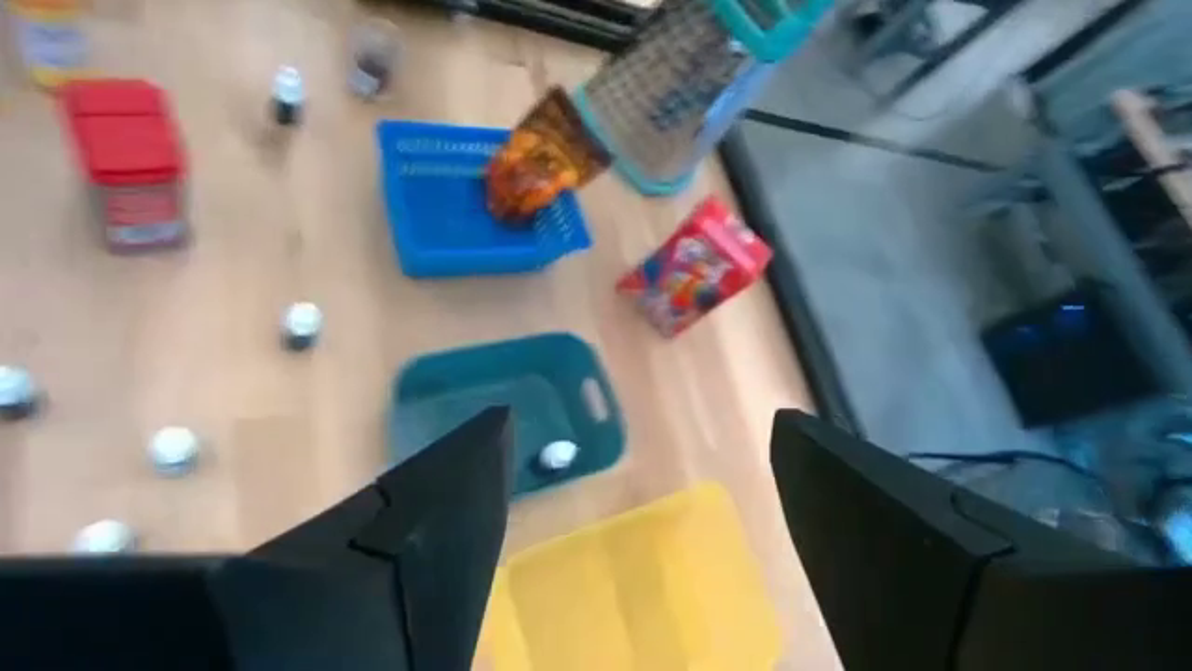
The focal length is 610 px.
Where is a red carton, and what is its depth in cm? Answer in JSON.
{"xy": [710, 261], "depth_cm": 49.0}
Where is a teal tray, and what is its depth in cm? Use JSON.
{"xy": [535, 373], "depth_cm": 47.7}
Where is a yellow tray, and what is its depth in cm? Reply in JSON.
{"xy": [636, 595], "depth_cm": 44.6}
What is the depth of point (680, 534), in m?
0.485
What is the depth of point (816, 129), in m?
2.738
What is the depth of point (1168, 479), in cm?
282.4
